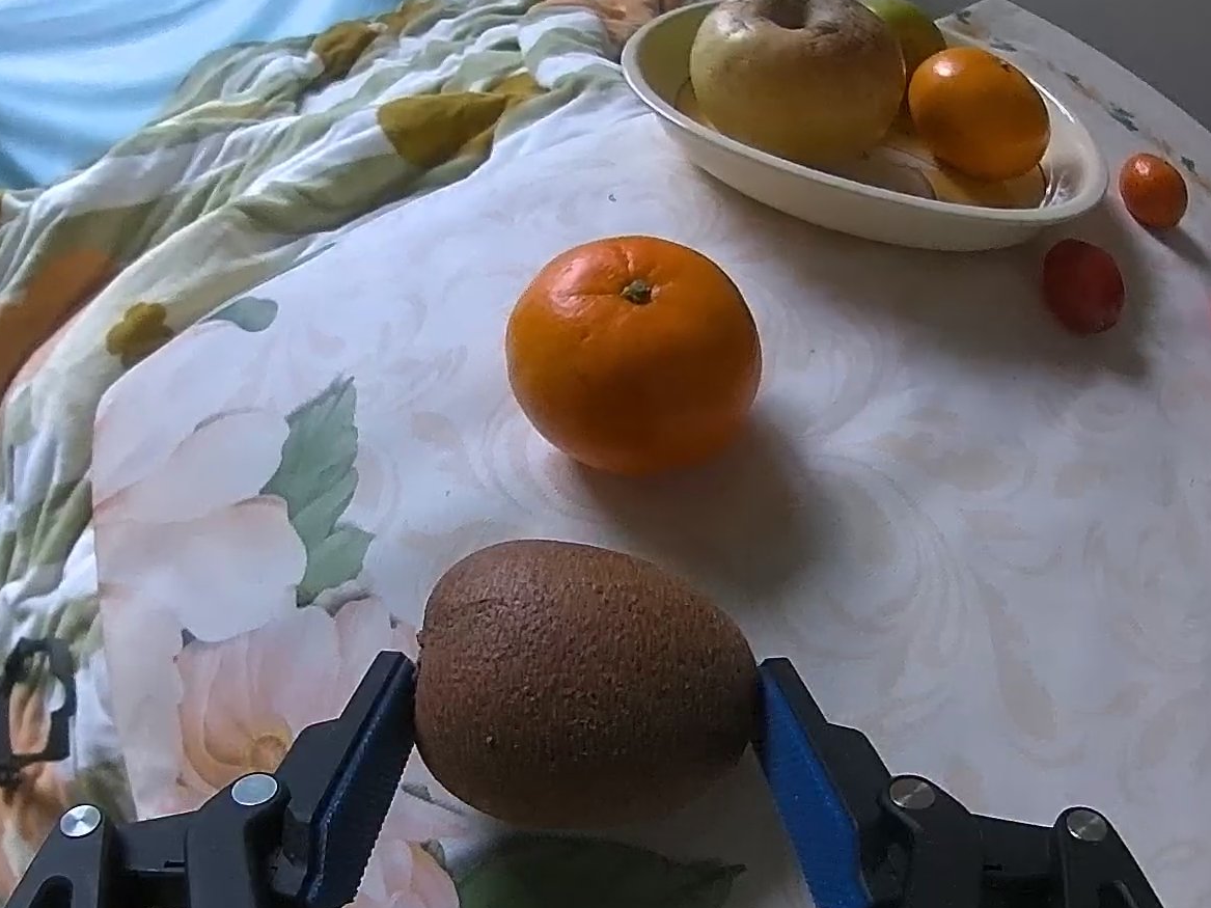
Q1. If the items were listed from top to bottom as they appear in the image, would the kiwi come before the orange at (633, 356)?
A1. no

Q2. If paint floods the photo upward from the bottom, does the orange at (633, 356) stay clear of it longer than the kiwi?
A2. yes

